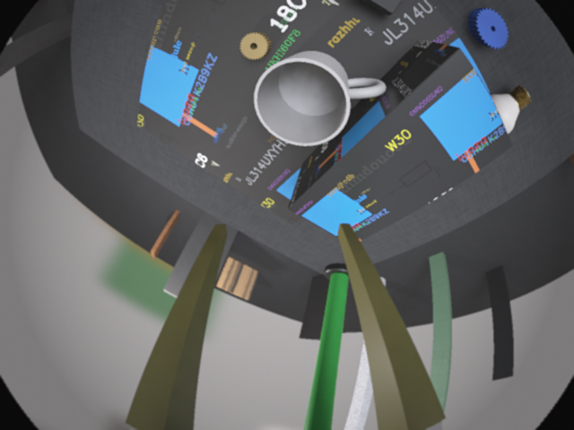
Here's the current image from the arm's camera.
Measured from the camera, the farther of the gear seen at (250, 47) and the box seen at (403, 144) is the gear.
The estimated depth of the mug seen at (308, 98) from the camera is 0.22 m.
For the point at (413, 177) versus the point at (474, 206), closer to the camera is the point at (413, 177).
The depth of the point at (252, 91) exceeds that of the point at (403, 68) by 0.09 m.
